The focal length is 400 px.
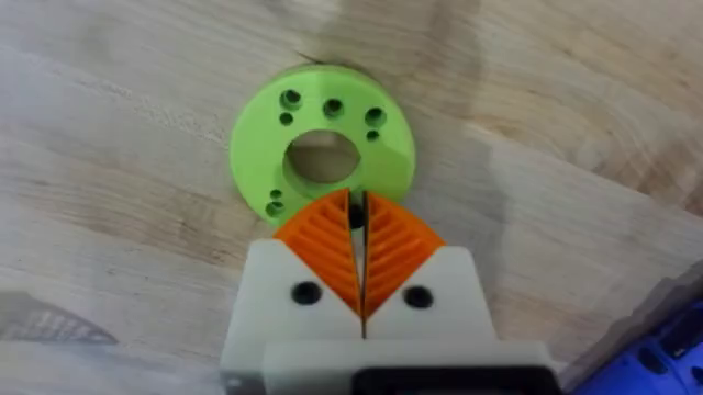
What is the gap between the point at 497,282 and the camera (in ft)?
0.846

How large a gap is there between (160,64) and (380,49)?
102mm

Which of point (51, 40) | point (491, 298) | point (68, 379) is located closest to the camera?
point (51, 40)

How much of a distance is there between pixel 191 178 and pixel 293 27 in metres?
0.096

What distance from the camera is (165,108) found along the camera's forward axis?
0.646 ft

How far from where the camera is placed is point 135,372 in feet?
0.948

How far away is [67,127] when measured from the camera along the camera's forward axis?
0.200 m

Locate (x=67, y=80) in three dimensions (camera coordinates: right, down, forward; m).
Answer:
(-0.136, -0.052, 0.189)

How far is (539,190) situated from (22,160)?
27.7 cm

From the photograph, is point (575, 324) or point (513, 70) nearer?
point (513, 70)

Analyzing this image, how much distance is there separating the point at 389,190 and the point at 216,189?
0.309ft

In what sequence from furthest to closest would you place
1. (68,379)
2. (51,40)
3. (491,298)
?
(68,379), (491,298), (51,40)

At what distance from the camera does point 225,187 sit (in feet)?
0.718

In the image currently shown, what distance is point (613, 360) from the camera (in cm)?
28.7

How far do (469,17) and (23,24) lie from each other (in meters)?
0.198

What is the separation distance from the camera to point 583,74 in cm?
19.5

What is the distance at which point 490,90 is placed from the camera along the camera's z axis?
0.648 feet

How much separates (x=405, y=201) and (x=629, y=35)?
0.133m

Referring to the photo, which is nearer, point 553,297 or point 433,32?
point 433,32

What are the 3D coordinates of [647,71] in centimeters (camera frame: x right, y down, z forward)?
(14.2, -5.9, 19.5)

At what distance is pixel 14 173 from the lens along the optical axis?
211 mm

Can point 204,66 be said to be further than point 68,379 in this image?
No

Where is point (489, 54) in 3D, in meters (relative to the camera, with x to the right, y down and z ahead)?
(0.062, -0.065, 0.189)
